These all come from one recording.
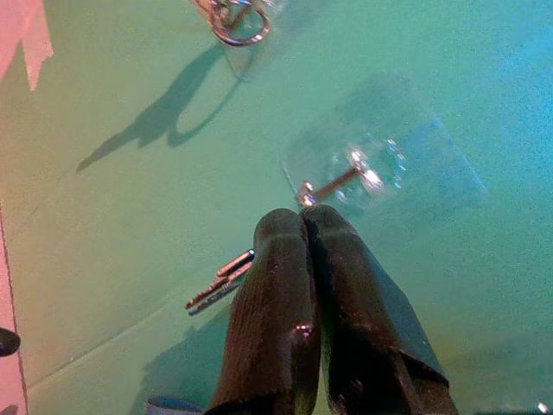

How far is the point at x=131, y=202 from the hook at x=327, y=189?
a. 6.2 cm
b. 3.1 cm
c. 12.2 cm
c.
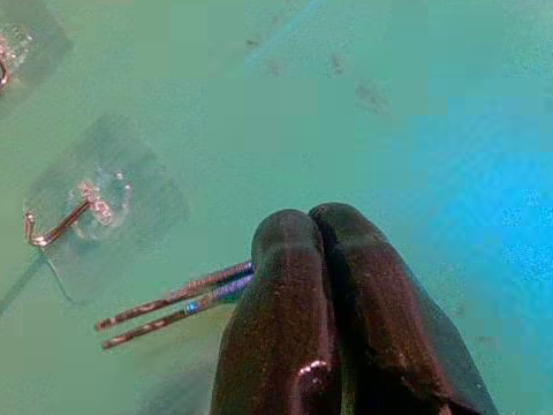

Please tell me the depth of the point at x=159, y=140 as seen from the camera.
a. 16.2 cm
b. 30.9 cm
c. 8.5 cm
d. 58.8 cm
a.
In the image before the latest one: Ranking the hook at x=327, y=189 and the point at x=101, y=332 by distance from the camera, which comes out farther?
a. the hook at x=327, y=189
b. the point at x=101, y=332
b.
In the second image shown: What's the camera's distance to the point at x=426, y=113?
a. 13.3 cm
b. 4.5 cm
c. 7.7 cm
a.
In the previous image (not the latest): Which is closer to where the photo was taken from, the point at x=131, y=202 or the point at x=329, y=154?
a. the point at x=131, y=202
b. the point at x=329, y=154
b.
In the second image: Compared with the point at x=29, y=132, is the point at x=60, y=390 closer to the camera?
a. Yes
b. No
a.
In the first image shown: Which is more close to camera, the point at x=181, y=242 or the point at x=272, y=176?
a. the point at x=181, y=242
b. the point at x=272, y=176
b.
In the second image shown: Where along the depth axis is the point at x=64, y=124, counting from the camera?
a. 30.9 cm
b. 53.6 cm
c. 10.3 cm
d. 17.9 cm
d.
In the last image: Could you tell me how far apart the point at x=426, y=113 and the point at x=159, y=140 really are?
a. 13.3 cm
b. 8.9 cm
b.
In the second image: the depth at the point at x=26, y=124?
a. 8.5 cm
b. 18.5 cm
b.
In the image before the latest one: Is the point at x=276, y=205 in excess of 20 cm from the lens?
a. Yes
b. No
b.
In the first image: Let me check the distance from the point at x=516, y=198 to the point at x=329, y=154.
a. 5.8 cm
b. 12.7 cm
a.
